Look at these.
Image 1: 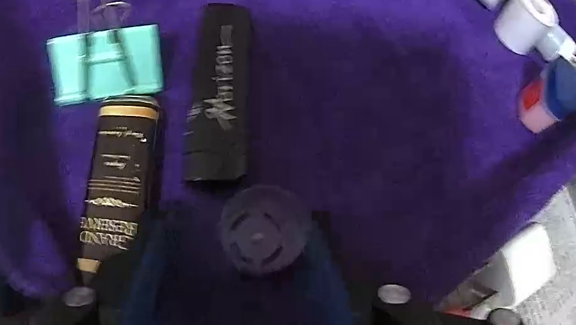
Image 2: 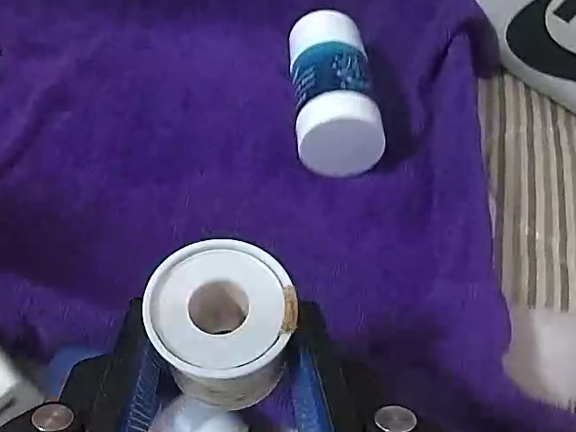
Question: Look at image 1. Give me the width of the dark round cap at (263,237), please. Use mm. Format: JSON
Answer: {"result_mm": 29}

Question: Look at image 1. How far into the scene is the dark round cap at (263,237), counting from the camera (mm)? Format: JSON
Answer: {"result_mm": 115}

